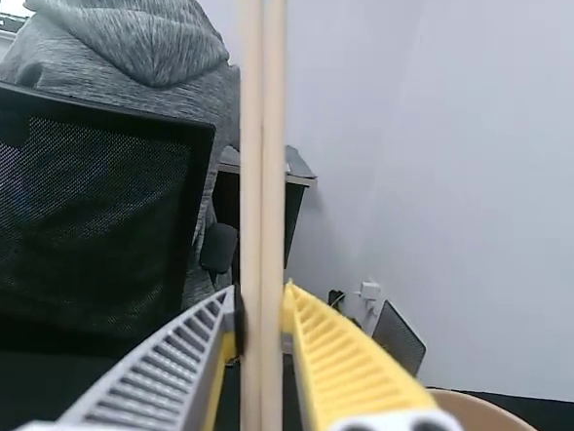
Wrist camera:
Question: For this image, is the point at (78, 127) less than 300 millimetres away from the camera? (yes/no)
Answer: no

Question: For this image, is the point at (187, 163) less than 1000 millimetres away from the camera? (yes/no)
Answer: yes

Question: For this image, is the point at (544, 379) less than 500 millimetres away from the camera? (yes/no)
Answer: no

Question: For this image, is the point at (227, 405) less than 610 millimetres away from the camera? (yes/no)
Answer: yes

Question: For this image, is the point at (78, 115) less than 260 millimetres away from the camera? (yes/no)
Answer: no

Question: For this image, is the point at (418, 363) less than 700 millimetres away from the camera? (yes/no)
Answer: no

